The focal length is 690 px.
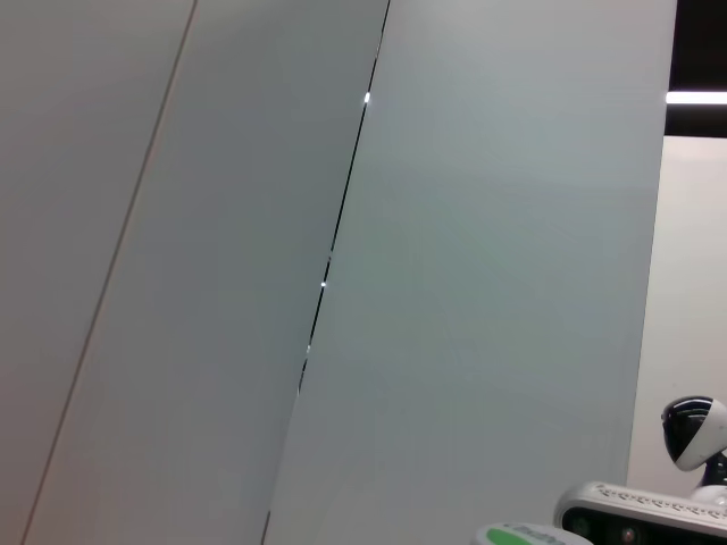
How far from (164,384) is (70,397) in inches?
4.45

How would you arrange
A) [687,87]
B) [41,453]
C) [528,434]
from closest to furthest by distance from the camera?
[41,453] → [528,434] → [687,87]

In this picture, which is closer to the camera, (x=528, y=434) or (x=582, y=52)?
(x=528, y=434)

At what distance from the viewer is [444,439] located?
830 millimetres

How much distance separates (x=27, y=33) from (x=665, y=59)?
76.9 cm

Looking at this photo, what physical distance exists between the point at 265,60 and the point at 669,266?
2.600 metres

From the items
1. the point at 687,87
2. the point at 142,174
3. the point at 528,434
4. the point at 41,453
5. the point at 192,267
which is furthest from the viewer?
the point at 687,87

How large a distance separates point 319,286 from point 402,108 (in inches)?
11.00

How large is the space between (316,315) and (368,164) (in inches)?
8.80

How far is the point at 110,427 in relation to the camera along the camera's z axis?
1.820 ft

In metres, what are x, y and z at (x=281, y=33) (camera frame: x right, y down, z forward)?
(-0.079, -0.259, 0.742)

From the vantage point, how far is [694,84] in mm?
4020

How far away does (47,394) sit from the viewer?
486mm

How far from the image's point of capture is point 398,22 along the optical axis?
1.014 metres

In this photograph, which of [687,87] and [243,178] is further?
[687,87]

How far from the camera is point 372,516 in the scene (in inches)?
32.46

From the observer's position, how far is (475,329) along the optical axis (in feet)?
2.814

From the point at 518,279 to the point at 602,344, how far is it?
12.4 cm

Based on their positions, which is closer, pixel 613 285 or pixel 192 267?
pixel 192 267

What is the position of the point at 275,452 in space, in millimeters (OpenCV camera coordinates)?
(-99, 218, 854)

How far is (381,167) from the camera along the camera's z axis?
95.3 centimetres

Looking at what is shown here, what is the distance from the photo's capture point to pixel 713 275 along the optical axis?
277.7cm

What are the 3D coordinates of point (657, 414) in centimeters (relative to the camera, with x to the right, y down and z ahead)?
(112.5, 52.2, 260.9)
